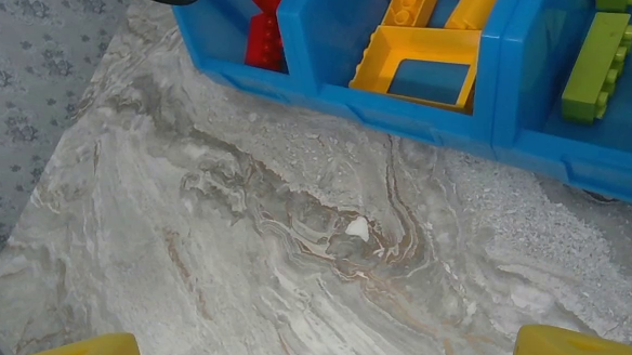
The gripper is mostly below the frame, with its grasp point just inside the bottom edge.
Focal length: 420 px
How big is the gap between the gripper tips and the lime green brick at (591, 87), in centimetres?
25.2
